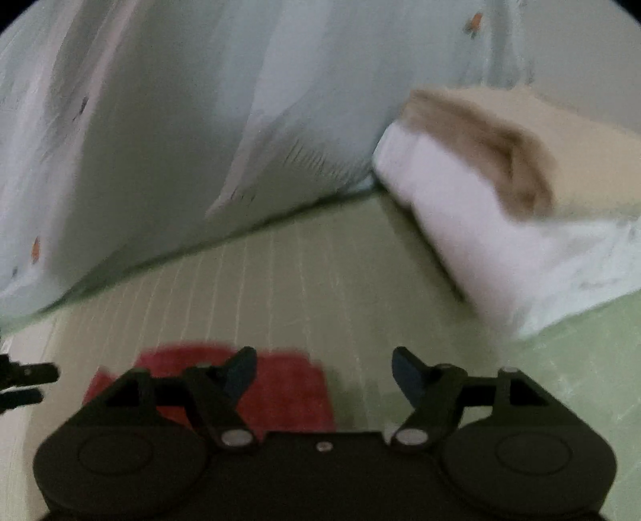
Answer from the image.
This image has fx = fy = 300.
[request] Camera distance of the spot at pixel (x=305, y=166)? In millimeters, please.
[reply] 360
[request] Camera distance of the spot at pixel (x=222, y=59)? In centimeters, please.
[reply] 25.4
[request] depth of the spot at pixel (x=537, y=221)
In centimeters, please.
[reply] 13.6
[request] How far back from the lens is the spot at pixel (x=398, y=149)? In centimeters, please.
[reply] 28.8
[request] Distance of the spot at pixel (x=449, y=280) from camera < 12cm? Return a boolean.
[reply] false
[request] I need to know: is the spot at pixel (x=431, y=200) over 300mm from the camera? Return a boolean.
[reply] false
